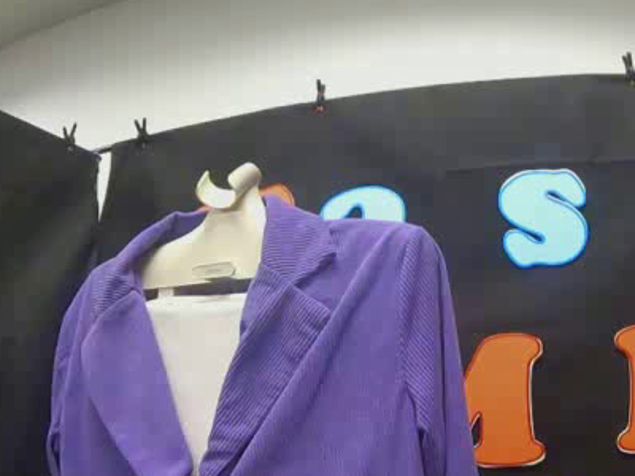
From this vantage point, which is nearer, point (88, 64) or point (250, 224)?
point (250, 224)

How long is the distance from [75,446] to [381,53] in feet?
6.433

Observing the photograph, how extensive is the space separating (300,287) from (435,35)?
1882 millimetres

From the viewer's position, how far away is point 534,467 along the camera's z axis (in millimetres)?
915

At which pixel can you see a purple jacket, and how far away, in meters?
(297,457), 0.399 meters

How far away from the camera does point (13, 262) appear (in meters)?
1.142

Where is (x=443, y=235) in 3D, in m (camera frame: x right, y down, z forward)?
(0.280, -0.009, 1.138)

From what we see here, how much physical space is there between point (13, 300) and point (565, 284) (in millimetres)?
1280

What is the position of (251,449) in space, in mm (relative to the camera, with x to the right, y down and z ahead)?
(-63, 201, 405)

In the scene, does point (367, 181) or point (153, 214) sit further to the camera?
point (153, 214)

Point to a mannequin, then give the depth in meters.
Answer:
(210, 243), 0.544 meters

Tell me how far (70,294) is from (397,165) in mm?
942

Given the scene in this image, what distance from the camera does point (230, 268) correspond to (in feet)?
1.683

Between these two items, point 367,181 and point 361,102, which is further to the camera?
point 361,102

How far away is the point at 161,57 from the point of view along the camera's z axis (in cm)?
236.1

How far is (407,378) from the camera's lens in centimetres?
40.9

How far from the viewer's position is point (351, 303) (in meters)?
0.444

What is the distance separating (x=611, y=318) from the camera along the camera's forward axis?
0.958 m

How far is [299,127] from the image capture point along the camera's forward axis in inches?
54.83
